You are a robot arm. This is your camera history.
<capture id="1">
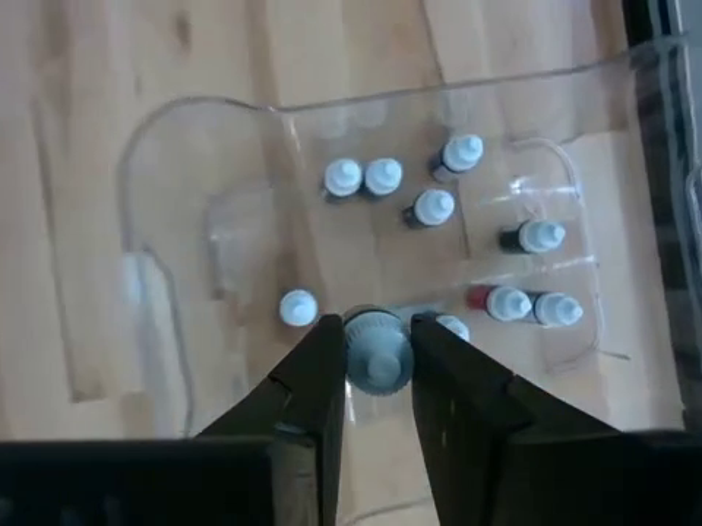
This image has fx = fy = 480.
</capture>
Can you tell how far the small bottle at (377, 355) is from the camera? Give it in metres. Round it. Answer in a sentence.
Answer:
It's about 0.09 m away.
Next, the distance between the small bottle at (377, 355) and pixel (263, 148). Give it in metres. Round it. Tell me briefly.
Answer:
Close to 0.20 m.
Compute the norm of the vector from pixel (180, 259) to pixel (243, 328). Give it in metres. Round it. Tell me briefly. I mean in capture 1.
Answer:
Estimated: 0.05 m.
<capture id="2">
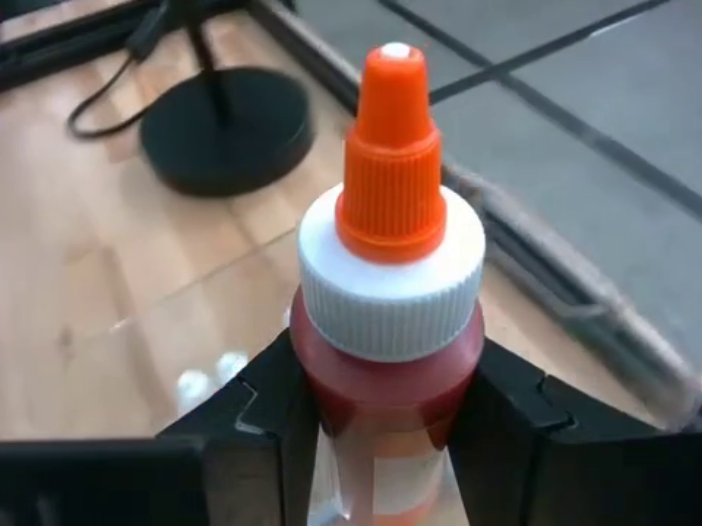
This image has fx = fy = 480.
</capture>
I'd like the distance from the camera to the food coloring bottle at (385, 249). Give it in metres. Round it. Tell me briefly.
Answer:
Close to 0.06 m.
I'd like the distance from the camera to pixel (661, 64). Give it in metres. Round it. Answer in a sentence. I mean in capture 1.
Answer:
I'd say 0.29 m.
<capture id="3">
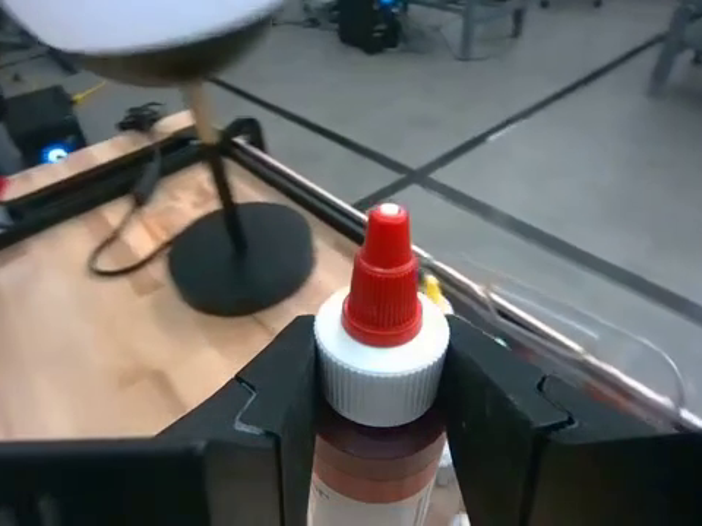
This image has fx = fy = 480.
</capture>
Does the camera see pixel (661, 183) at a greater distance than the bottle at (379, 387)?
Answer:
yes
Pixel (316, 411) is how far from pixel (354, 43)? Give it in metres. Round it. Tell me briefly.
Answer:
Somewhere around 3.76 m.
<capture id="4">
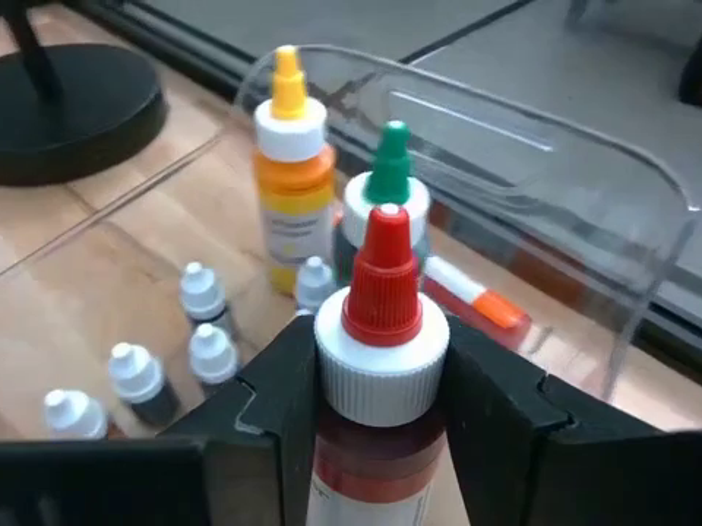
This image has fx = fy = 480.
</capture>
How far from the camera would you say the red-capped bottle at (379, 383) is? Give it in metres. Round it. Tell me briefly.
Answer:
Around 0.09 m.
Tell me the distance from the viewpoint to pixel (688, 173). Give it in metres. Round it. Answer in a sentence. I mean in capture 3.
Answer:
I'd estimate 2.01 m.
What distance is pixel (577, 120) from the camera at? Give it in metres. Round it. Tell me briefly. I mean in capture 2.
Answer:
Around 1.69 m.
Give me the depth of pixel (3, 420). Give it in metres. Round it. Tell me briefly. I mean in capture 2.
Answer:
0.28 m.
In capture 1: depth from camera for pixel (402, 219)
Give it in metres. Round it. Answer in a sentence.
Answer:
That's 0.28 m.
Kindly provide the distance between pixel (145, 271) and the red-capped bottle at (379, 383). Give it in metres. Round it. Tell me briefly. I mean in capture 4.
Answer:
About 0.21 m.
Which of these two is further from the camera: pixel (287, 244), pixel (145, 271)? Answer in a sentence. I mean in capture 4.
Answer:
Pixel (145, 271) sits farther back.
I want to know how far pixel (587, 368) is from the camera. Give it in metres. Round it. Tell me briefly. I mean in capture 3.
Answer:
0.36 m from the camera.
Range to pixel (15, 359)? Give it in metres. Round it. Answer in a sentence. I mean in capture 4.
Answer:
It's 0.22 m away.
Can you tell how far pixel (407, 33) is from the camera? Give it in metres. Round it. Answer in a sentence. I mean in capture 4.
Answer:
Pixel (407, 33) sits about 2.44 m away.
